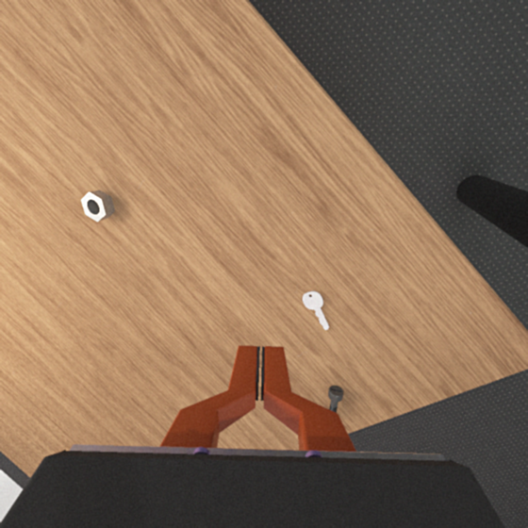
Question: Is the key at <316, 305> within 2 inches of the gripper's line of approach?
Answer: No

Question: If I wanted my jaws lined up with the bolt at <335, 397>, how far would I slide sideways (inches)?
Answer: Best guess: 3.5 inches right.

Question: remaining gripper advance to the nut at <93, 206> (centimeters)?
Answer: 25.7 centimeters from the fingertips.

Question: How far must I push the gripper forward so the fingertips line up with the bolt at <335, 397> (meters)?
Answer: Around 0.145 meters forward.

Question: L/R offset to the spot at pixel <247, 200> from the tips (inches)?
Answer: Approximately 0.7 inches left.

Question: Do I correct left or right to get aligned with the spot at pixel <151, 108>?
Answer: Easy: left.

